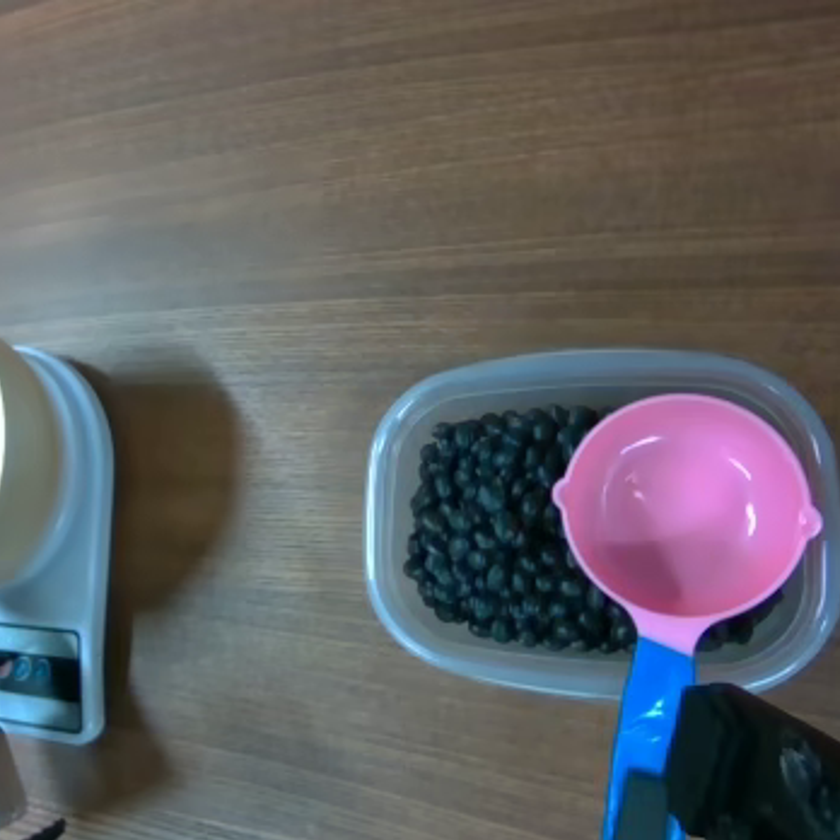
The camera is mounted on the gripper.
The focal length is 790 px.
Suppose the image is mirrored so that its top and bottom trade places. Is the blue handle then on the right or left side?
right

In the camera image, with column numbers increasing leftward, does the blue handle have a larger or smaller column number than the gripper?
smaller

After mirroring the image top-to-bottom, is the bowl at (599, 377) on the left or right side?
right

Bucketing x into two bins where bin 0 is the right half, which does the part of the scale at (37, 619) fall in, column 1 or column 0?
column 1

